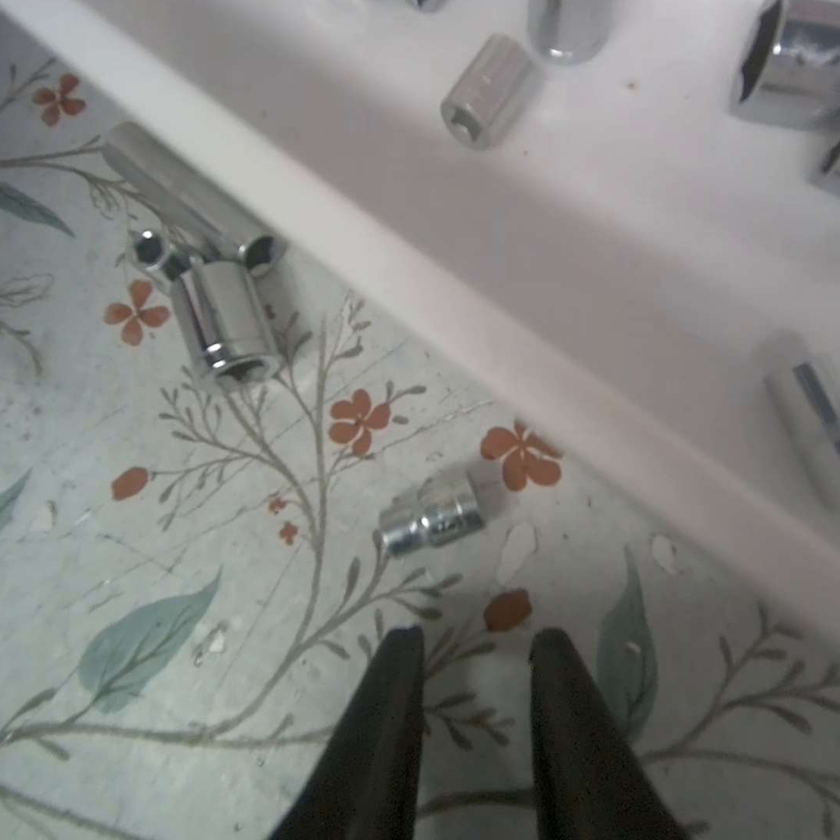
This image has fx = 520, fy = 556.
Getting the fingertips onto the storage box at column 622, row 295 requires moving 3.2 cm to the right, 5.0 cm up and 4.6 cm forward.
